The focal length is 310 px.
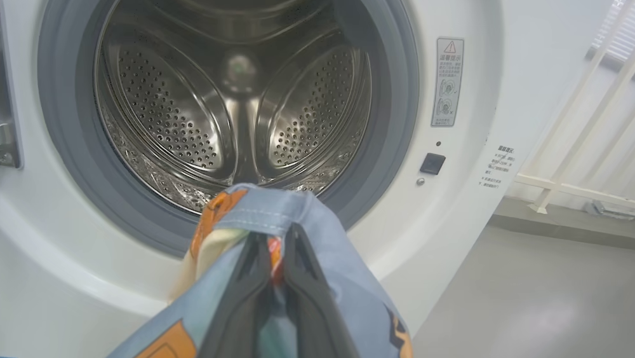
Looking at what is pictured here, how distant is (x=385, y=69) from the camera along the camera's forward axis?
0.995ft

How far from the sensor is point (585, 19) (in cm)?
29.7

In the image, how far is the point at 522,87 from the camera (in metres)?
0.313

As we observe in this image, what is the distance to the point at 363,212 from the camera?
358 millimetres

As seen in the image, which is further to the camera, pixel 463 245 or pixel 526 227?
pixel 526 227

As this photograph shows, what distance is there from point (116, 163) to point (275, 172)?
399mm

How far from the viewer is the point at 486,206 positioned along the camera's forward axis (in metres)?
0.372

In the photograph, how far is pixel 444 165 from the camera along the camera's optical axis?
35.4cm

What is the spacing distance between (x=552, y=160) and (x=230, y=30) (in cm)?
168.9

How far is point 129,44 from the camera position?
1.783 ft

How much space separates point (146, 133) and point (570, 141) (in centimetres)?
181.9

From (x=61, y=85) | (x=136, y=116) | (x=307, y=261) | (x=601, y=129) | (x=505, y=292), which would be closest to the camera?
(x=307, y=261)

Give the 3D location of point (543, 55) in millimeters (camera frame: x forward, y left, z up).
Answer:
(303, -203, 111)

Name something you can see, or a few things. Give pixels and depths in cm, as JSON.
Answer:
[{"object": "grey gasket", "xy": [69, 164], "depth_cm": 25.9}]

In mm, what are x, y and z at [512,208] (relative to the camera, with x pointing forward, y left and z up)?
(1628, -961, -151)

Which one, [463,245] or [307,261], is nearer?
[307,261]

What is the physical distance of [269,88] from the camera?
2.022 ft
